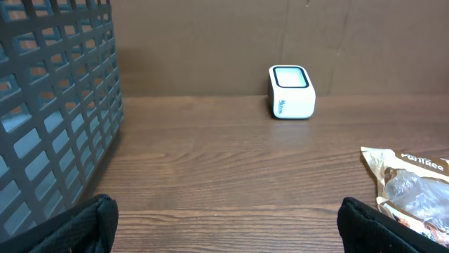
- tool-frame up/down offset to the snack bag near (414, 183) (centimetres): down 11.3
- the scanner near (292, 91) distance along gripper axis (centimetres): 39.6
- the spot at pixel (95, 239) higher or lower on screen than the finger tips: lower
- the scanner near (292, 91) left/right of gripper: right
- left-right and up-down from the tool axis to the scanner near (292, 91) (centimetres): right 14.3 / down 7.3
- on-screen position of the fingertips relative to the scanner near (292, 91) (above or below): below
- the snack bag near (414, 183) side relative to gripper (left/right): right
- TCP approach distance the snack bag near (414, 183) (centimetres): 15.0
